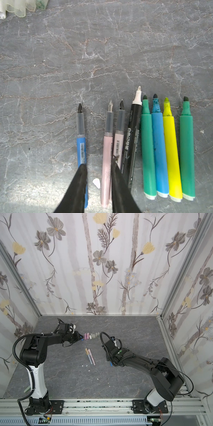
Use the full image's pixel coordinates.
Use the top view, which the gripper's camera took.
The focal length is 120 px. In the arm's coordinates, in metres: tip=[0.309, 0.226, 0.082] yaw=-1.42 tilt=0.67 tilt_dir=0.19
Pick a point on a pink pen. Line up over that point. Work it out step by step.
Pink pen: pixel (109, 136)
Where the gripper would land: (97, 153)
Offset right in the image ≈ 0.015 m
Offset up in the image ≈ 0.021 m
Image right, in the arm's axes = (cos(yaw), sin(yaw)) = (cos(-1.42), sin(-1.42)) = (0.150, -0.989)
Image up, in the arm's axes = (-sin(yaw), cos(yaw)) = (0.989, 0.150)
Move = offset right × image right + offset up × image up = 0.015 × (0.150, -0.989) + 0.021 × (0.989, 0.150) = (0.023, -0.012) m
New position = tip + move = (0.309, 0.226) + (0.023, -0.012) = (0.332, 0.214) m
Distance to move = √(0.023² + (-0.012)²) = 0.026 m
Lined up to begin with (within 0.02 m)? 0.026 ≥ 0.02, so no
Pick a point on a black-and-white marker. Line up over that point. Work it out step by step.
Black-and-white marker: pixel (132, 136)
Where the gripper would land: (97, 153)
Offset right in the image ≈ 0.045 m
Offset up in the image ≈ 0.021 m
Image right, in the arm's axes = (cos(yaw), sin(yaw)) = (cos(-1.42), sin(-1.42)) = (0.150, -0.989)
Image up, in the arm's axes = (-sin(yaw), cos(yaw)) = (0.989, 0.150)
Move = offset right × image right + offset up × image up = 0.045 × (0.150, -0.989) + 0.021 × (0.989, 0.150) = (0.028, -0.041) m
New position = tip + move = (0.309, 0.226) + (0.028, -0.041) = (0.337, 0.185) m
Distance to move = √(0.028² + (-0.041)²) = 0.050 m
Lined up to begin with (within 0.02 m)? 0.050 ≥ 0.02, so no
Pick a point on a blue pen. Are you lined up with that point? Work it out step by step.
Blue pen: pixel (81, 129)
Where the gripper would land: (97, 153)
Offset right in the image ≈ -0.022 m
Offset up in the image ≈ 0.030 m
Image right, in the arm's axes = (cos(yaw), sin(yaw)) = (cos(-1.42), sin(-1.42)) = (0.150, -0.989)
Image up, in the arm's axes = (-sin(yaw), cos(yaw)) = (0.989, 0.150)
Move = offset right × image right + offset up × image up = -0.022 × (0.150, -0.989) + 0.030 × (0.989, 0.150) = (0.026, 0.026) m
New position = tip + move = (0.309, 0.226) + (0.026, 0.026) = (0.335, 0.252) m
Distance to move = √(0.026² + 0.026²) = 0.037 m
Lined up (within 0.02 m)? 0.037 ≥ 0.02, so no
